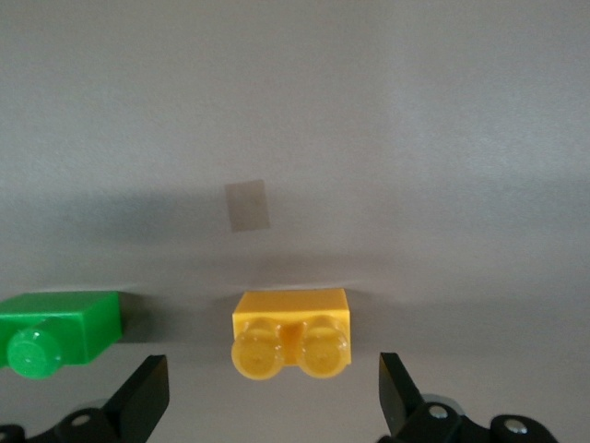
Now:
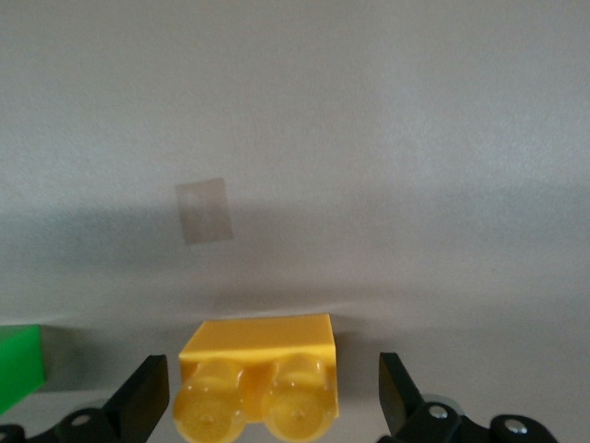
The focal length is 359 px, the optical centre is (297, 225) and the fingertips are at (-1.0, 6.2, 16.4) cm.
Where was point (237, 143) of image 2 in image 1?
[273, 151]
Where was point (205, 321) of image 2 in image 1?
[246, 292]
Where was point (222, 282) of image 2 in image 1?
[261, 262]
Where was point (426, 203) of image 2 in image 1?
[425, 194]
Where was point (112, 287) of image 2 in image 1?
[174, 263]
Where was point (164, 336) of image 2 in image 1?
[215, 303]
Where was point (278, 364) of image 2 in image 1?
[306, 323]
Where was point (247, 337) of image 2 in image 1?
[281, 303]
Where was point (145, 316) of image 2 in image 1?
[200, 286]
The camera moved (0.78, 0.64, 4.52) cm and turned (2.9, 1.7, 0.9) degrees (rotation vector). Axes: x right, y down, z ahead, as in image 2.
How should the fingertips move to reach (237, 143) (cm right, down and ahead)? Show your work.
Match in image 1: (273, 151)
Lens distortion: small
Corrected for the turn = (273, 151) rotated by (-2.9, -1.7, -0.9) degrees = (262, 170)
Disparity in y = 170 - 143 = 27 px
Pixels from centre = 170 - 225 = -55 px
Depth = (focal length * move down - pixels from centre * move ahead) / disparity = (359 * 0.64 - (-55) * 4.52) / 27 = (229.76 - (-248.6)) / 27 = 478.36 / 27 = 17.7 cm
Right of the camera = (x - centre x) * depth / focal length = (237 - 297) * 17.7 / 359 = -3.0 cm
Down from the camera = (y - centre y) * depth / focal length = (143 - 225) * 17.7 / 359 = -4.0 cm
Offset = (right, down, depth) - fingertips = (-3.0, -4.0, 17.7) - (-1.0, 6.2, 16.4) = (-2.0, -10.2, 1.3) cm
Between the fingers? no
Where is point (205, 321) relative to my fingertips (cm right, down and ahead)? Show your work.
Match in image 1: (246, 292)
Lens distortion: small
Corrected for the turn = (246, 292) rotated by (-2.9, -1.7, -0.9) degrees = (236, 312)
Disparity in x = 236 - 205 = 31 px
Pixels from centre = 236 - 297 = -61 px
Depth = (focal length * move right - pixels from centre * move ahead) / disparity = (359 * 0.78 - (-61) * 4.52) / 31 = (280.02 - (-275.72)) / 31 = 555.74 / 31 = 17.9 cm
Right of the camera = (x - centre x) * depth / focal length = (205 - 297) * 17.9 / 359 = -4.6 cm
Down from the camera = (y - centre y) * depth / focal length = (321 - 225) * 17.9 / 359 = 4.8 cm
Offset = (right, down, depth) - fingertips = (-4.6, 4.8, 17.9) - (-1.0, 6.2, 16.4) = (-3.6, -1.4, 1.5) cm
Between the fingers? no
